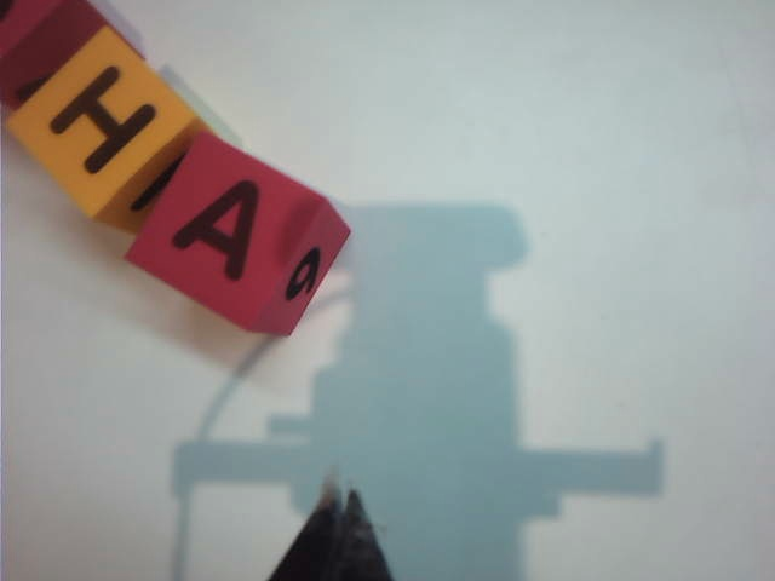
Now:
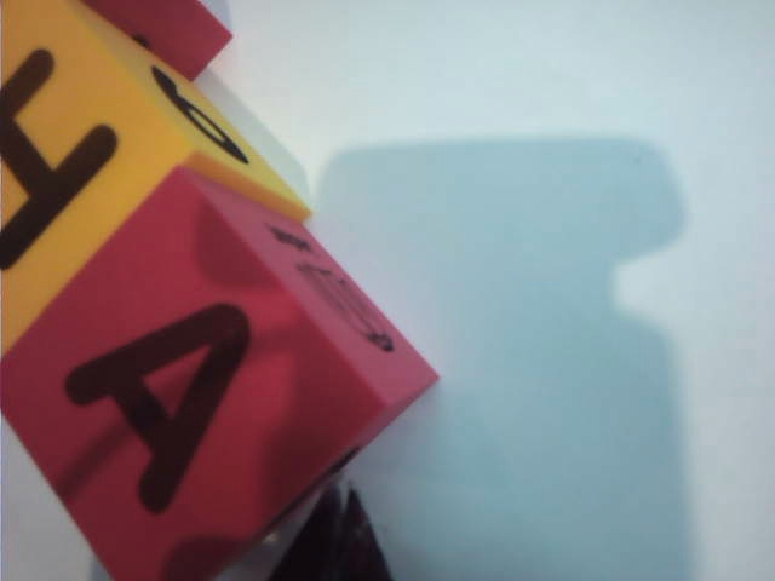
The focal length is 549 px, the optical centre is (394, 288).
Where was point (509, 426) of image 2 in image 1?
[401, 259]
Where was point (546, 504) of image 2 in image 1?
[418, 298]
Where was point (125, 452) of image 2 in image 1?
[223, 223]
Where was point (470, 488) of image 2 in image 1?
[379, 291]
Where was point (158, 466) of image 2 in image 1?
[239, 229]
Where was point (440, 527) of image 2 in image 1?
[362, 312]
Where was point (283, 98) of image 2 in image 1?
[283, 77]
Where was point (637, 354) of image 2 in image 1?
[466, 222]
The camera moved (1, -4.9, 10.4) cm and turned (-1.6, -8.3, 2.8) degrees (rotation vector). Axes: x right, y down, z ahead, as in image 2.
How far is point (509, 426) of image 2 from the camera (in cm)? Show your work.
Match in image 1: (401, 259)
Lens distortion: small
Without the rotation = (401, 259) rotated by (1.6, 8.3, -2.8) degrees = (479, 241)
Disparity in y = 241 − 426 = -185 px
Pixels from centre = 241 − 288 = -47 px
Depth = (focal length × move down − pixels from centre × move ahead) ÷ disparity = (549 × (-4.9) − (-47) × 10.4) ÷ (-185) = (-2690.1 − (-488.8)) ÷ (-185) = -2201.3 ÷ (-185) = 11.9 cm
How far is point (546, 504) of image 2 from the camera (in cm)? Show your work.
Match in image 1: (418, 298)
Lens distortion: small
Without the rotation = (418, 298) rotated by (1.6, 8.3, -2.8) degrees = (499, 280)
Disparity in y = 280 − 504 = -224 px
Pixels from centre = 280 − 288 = -8 px
Depth = (focal length × move down − pixels from centre × move ahead) ÷ disparity = (549 × (-4.9) − (-8) × 10.4) ÷ (-224) = (-2690.1 − (-83.2)) ÷ (-224) = -2606.9 ÷ (-224) = 11.6 cm
